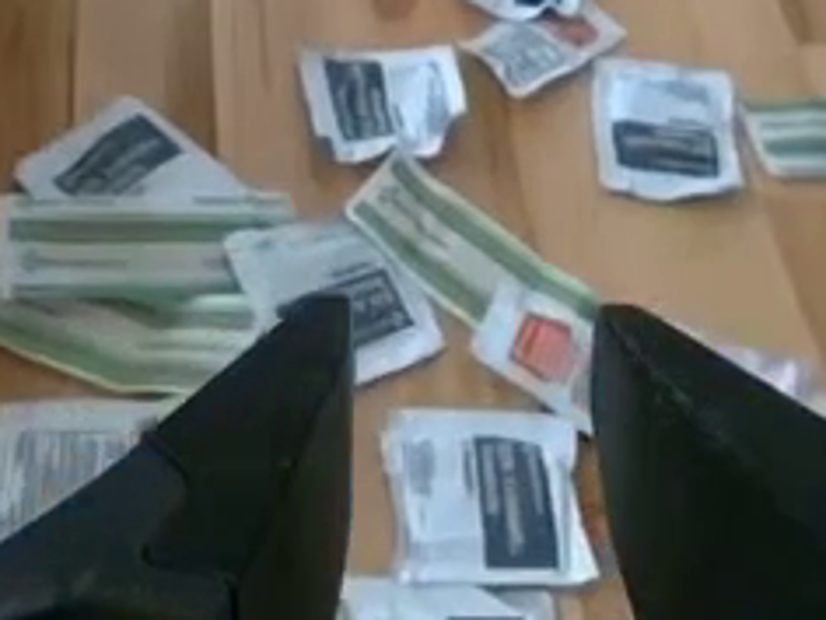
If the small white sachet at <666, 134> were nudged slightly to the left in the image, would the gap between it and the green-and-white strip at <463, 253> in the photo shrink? yes
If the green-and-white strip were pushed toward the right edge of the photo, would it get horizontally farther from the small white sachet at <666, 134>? no
